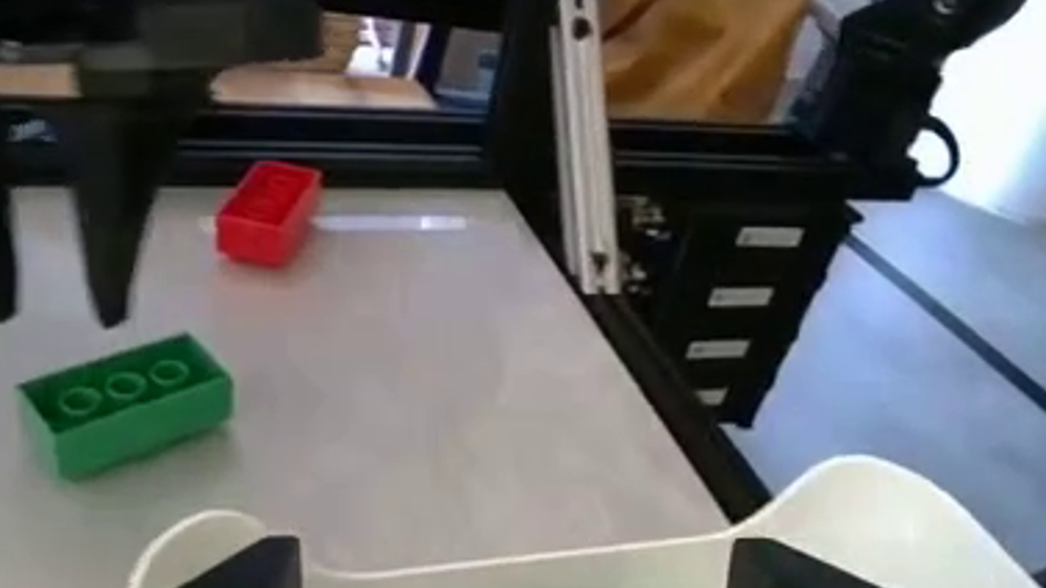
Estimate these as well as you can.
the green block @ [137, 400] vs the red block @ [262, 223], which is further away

red block

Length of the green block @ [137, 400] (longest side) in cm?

6.9

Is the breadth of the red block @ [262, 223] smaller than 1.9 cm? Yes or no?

No.

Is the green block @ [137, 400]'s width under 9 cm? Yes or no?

Yes.

